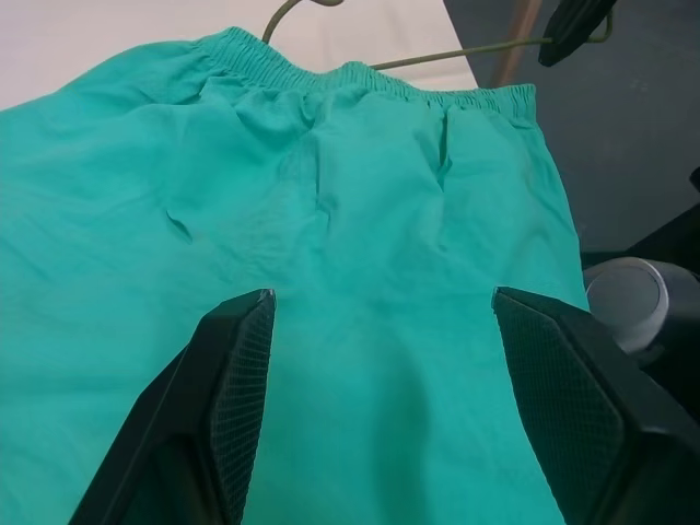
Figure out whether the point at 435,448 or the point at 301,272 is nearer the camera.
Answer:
point at 435,448
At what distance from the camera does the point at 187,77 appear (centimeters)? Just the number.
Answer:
25.5
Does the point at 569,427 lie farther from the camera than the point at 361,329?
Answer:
no
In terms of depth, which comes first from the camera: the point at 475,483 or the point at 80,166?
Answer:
point at 475,483
